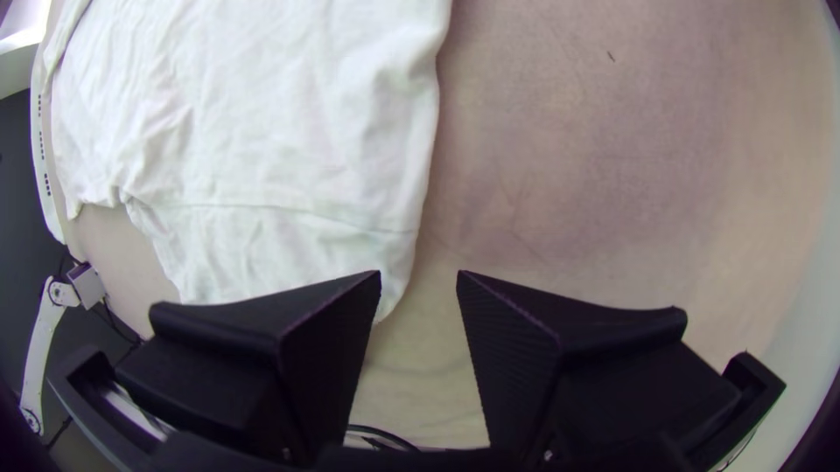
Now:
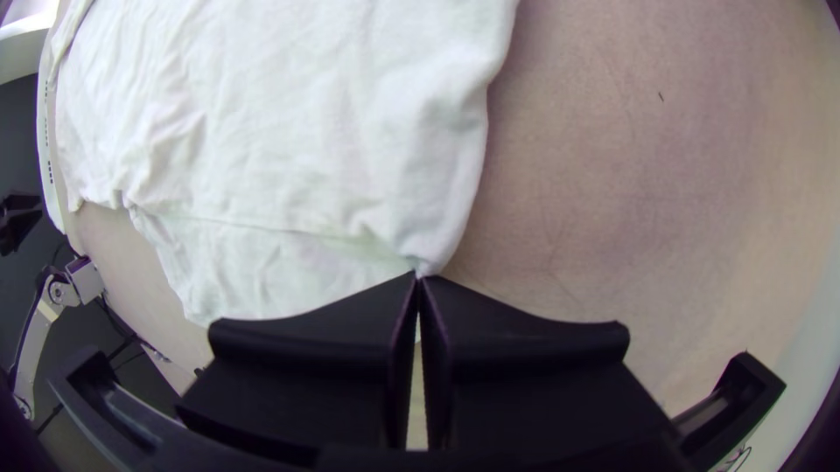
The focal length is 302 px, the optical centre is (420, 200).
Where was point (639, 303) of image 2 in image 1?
[613, 265]
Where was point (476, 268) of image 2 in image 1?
[440, 231]
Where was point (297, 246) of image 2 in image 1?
[275, 220]
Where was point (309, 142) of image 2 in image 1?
[282, 122]
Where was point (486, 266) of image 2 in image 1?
[450, 228]
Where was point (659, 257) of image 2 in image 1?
[628, 216]
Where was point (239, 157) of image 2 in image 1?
[223, 143]
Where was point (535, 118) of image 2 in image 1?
[483, 84]
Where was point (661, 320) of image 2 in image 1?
[639, 284]
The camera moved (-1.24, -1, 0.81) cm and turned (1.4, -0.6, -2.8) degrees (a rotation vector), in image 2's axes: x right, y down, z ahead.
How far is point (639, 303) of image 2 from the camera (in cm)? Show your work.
Match in image 1: (613, 265)
Lens distortion: too large to triangulate
Depth by eye ≈ 10.3 cm
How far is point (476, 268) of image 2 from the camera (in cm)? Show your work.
Match in image 1: (440, 231)
Lens distortion: small
Without the rotation = (440, 231) rotated by (-1.4, 0.6, 2.8) degrees = (442, 240)
Disparity in x = 442 - 476 = -34 px
Pixels from centre = 442 - 420 = 22 px
Depth = (focal length * move right - pixels from centre * move ahead) / disparity = (302 * (-1.24) - 22 * 0.81) / (-34) = (-374.48 - 17.82) / (-34) = -392.3 / (-34) = 11.5 cm
